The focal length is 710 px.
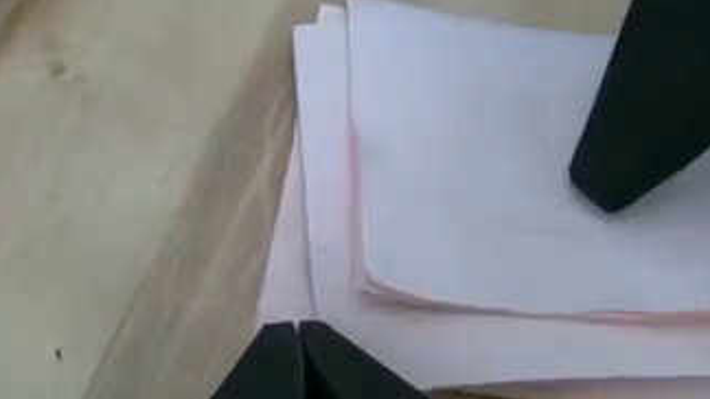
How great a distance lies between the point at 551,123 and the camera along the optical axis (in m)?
0.151

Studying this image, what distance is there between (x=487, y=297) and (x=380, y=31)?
0.063 meters

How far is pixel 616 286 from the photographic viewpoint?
134mm

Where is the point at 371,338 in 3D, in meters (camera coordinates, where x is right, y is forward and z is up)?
(0.002, 0.121, -0.023)

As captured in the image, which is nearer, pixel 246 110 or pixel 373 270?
pixel 373 270

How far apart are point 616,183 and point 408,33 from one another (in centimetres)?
5.2

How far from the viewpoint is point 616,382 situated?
128 mm

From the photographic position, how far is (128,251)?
0.125 m

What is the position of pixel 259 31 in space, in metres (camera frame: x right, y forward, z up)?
(-0.021, 0.156, 0.037)

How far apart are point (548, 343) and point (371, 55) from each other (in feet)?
0.221

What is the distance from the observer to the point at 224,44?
15.2cm

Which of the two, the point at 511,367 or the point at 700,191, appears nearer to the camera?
the point at 511,367

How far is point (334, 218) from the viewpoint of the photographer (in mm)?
133

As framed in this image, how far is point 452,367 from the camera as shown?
0.119 m

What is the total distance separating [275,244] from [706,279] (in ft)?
0.253

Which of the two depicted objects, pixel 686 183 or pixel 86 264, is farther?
pixel 686 183

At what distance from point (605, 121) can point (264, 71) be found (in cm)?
6.6

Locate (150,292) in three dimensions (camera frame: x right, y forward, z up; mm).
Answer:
(-36, 122, -17)

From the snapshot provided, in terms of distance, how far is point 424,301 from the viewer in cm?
12.4

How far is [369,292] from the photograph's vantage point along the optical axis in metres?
0.126

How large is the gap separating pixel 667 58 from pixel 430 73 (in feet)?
0.147
